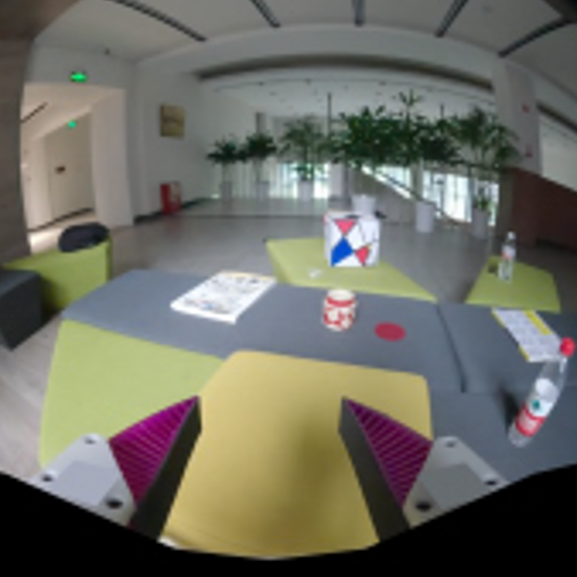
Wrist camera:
Where in the image can you see a bottle? It may not be in the frame, in which case answer "NOT_FOUND".
Answer:
[507, 254]
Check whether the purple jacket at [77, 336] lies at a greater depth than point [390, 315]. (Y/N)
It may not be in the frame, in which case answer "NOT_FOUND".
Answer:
NOT_FOUND
From this vantage point, how far off is the small red-and-white cup? Answer in meters. It may not be in the frame, in which case answer "NOT_FOUND".
Answer:
I'd say 0.79m.
Measured from the camera, is point [322, 199] farther than point [117, 298]? (Y/N)
Answer:
Y
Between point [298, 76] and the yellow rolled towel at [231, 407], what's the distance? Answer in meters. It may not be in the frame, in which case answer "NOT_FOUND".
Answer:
NOT_FOUND
